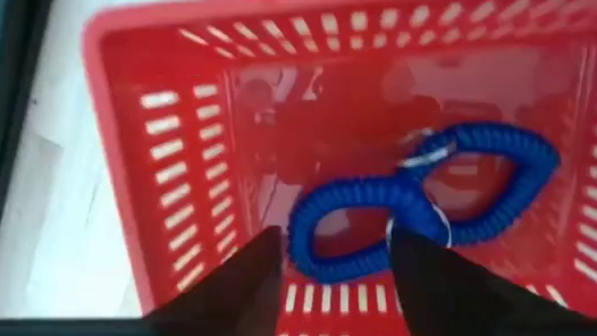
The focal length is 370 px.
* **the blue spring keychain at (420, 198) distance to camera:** 12.6 cm
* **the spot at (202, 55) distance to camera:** 11.2 cm
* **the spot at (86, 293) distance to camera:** 17.3 cm
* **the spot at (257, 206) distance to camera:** 14.6 cm
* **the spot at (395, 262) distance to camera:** 9.8 cm
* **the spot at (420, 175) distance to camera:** 12.9 cm
